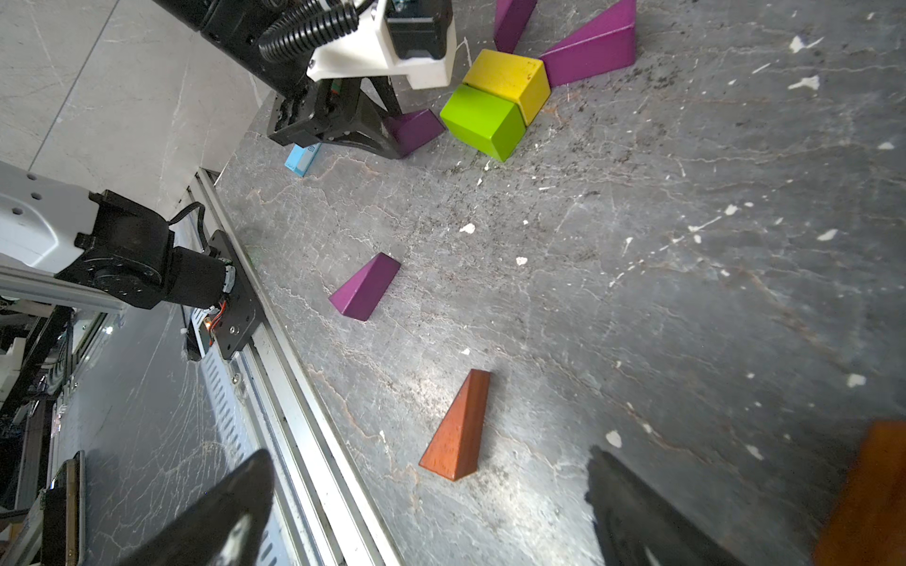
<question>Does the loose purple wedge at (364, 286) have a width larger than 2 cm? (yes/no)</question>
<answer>Yes</answer>
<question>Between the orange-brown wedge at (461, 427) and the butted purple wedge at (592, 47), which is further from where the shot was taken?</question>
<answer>The butted purple wedge, it's more distant.</answer>
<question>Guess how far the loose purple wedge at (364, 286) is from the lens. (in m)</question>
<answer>About 0.259 m from the camera.</answer>
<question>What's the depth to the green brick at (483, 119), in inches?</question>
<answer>9.3 in.</answer>
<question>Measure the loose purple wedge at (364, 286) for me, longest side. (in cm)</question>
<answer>I'd put the loose purple wedge at (364, 286) at 6.1 cm.</answer>
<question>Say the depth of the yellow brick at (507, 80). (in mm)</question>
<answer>Looks like 234 mm.</answer>
